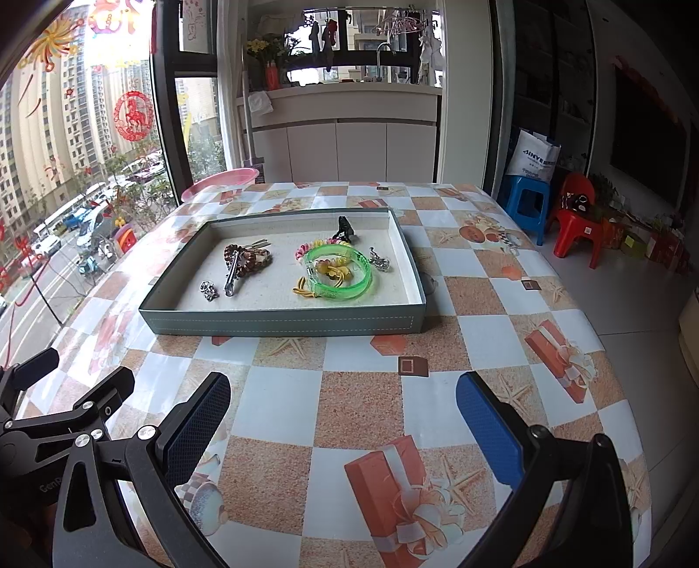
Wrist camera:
The depth gap between the spot at column 200, row 287 and the farther spot at column 243, row 119 is 0.97 m.
Between the spot at column 374, row 93 and the spot at column 279, row 247, the one that comes first in depth is the spot at column 279, row 247.
Seen from the camera, the spot at column 312, row 464 lies at a depth of 0.16 m.
From where the picture was taken, the spot at column 291, row 98 is about 1.17 m away.
The spot at column 448, row 236 is at a depth of 0.38 m.
Going straight from the spot at column 312, row 464 to the spot at column 448, row 236 covers 0.35 m.
